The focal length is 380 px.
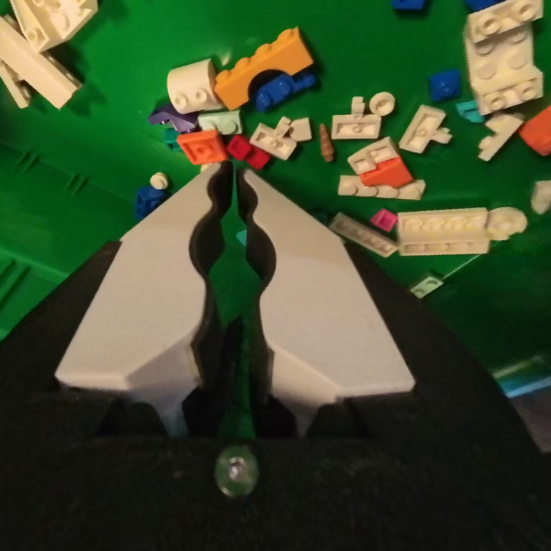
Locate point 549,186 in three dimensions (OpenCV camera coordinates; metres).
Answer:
(0.099, -0.035, 0.147)

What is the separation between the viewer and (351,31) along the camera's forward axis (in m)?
0.109

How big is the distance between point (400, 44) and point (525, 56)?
3.5 centimetres

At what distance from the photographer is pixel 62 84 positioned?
116mm

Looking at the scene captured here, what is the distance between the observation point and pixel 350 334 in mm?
78

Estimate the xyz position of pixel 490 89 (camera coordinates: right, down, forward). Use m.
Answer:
(0.064, -0.058, 0.114)

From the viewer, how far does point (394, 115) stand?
131mm

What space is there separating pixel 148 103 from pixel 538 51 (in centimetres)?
13.0

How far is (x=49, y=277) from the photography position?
0.139 meters

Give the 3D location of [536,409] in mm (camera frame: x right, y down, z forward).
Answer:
(1093, 540, 1895)

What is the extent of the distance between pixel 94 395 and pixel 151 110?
111 millimetres

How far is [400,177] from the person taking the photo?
0.143m

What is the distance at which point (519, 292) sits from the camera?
0.163 metres

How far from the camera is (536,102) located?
4.94 inches

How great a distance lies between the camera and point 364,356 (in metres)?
0.075
